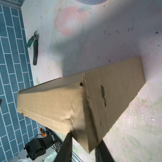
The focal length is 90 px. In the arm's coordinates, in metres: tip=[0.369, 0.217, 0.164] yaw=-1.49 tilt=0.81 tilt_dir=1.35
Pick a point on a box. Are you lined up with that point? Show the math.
Box: pixel (62, 103)
Where the gripper would land if lowered straight down: (132, 95)
Gap right in the image ~ -0.016 m
Gap up in the image ~ 0.031 m, ignoring height (the point only appears below the landing spot because of the viewpoint)
Image right, in the arm's axes = (cos(yaw), sin(yaw)) = (cos(-1.49), sin(-1.49)) = (0.081, -0.997)
Image up, in the arm's axes = (-sin(yaw), cos(yaw)) = (0.997, 0.081)
Move = gap right * image right + gap up * image up = -0.016 * (0.081, -0.997) + 0.031 * (0.997, 0.081) = (0.030, 0.018) m
Goal = tip + move = (0.369, 0.217) + (0.030, 0.018) = (0.399, 0.235) m
Length of the move = sqrt(0.030**2 + 0.018**2) = 0.035 m
Lined up (within 0.02 m)? 0.035 >= 0.02, so no
